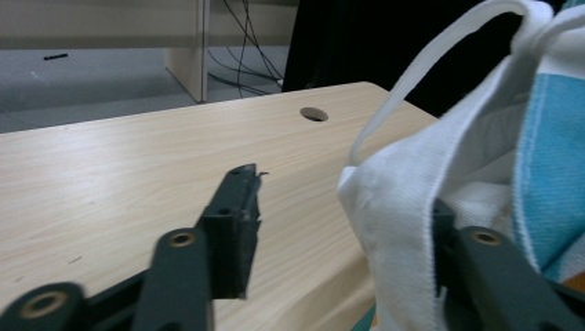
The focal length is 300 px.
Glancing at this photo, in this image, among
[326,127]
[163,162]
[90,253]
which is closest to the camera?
[90,253]

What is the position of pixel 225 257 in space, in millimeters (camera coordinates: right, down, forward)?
(-18, 24, 79)

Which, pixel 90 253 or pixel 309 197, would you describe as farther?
pixel 309 197

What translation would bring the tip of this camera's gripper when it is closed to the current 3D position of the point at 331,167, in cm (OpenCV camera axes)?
(4.3, -0.5, 29.1)

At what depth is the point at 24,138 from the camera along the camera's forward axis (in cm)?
32.4

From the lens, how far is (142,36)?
56.01 inches

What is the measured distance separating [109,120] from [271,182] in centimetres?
22.6

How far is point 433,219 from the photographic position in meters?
0.075

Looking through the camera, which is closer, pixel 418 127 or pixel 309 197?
pixel 309 197

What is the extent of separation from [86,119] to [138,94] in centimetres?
37.4

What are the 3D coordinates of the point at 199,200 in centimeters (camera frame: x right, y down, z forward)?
(-9.6, 3.6, 30.7)

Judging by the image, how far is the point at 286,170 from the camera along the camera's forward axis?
378 millimetres

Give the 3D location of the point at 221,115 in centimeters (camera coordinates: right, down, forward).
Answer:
(-10.8, -7.7, 45.3)

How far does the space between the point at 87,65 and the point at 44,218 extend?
2.143m

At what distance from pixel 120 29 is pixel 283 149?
1.353 metres

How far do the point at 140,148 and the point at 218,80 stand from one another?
1.887 m

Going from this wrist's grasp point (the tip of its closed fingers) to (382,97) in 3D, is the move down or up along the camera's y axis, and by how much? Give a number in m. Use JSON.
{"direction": "up", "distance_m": 0.155}

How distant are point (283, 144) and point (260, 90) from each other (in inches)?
69.61

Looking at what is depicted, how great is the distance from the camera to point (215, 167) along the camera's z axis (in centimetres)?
35.4

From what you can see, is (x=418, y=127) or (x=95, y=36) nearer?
(x=418, y=127)

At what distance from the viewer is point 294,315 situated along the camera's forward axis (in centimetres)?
23.5

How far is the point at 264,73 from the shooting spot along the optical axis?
2349 mm

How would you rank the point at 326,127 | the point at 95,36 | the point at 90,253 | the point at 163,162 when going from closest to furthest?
the point at 90,253 < the point at 163,162 < the point at 326,127 < the point at 95,36

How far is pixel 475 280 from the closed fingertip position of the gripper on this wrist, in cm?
6.3

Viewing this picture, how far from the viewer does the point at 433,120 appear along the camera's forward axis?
603mm

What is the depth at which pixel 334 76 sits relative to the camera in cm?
150.9

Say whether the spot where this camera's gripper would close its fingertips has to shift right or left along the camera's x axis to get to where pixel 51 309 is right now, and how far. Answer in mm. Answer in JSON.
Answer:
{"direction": "left", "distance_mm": 53}
